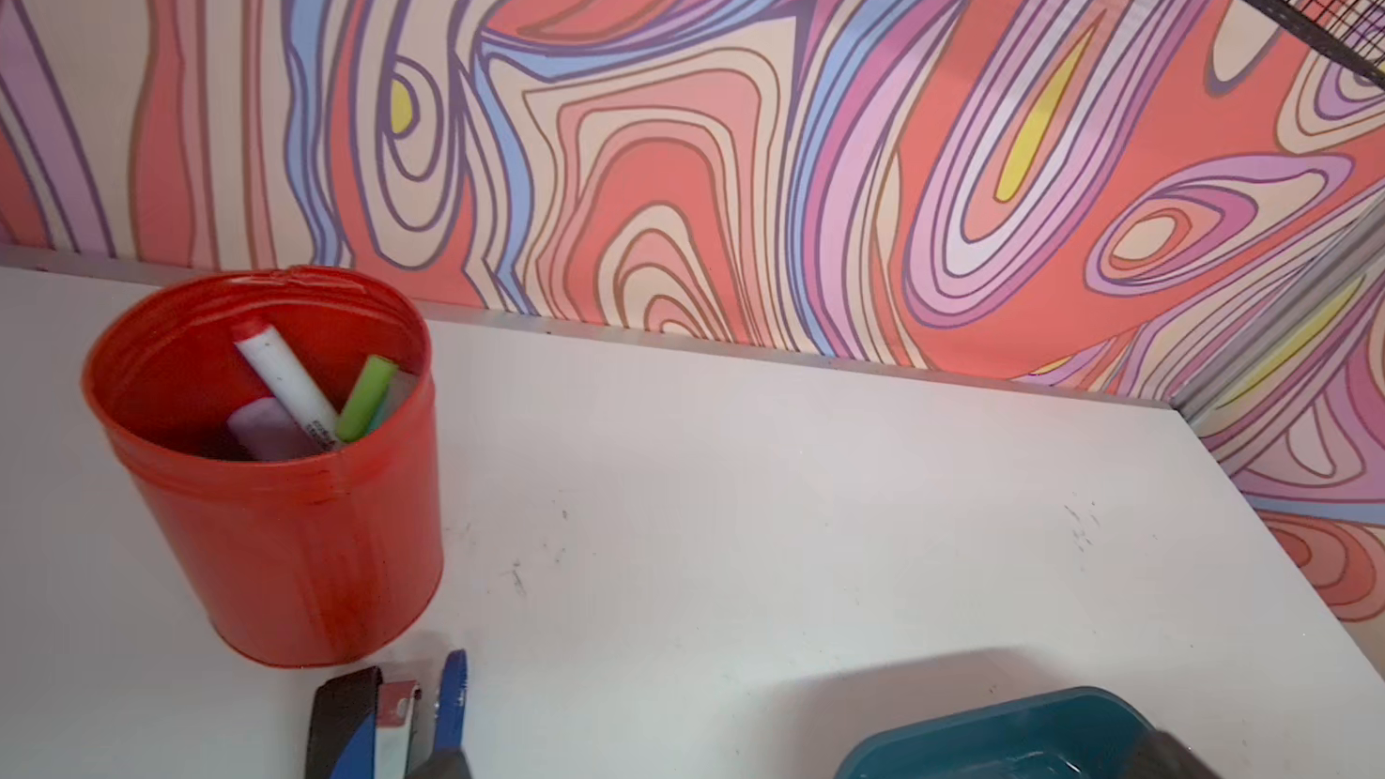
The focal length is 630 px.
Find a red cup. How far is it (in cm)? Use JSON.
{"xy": [306, 543], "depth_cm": 24.4}
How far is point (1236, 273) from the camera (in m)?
0.735
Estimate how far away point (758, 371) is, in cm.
57.3
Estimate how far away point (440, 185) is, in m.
0.447
